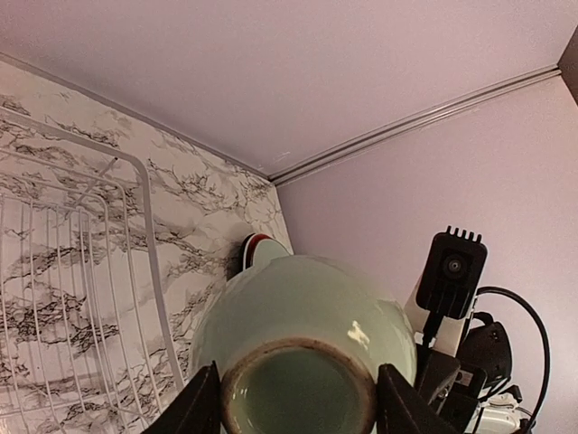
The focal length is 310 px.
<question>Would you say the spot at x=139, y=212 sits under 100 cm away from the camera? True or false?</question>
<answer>True</answer>
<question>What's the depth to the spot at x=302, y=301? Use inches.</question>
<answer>4.3 in</answer>
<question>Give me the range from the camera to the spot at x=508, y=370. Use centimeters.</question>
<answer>20.0 cm</answer>
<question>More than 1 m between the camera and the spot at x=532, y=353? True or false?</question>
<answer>False</answer>
